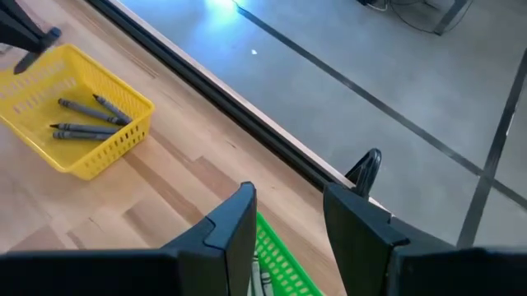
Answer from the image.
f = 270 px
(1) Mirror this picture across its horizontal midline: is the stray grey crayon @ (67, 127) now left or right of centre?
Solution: Left.
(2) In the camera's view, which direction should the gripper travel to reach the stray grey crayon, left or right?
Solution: Left.
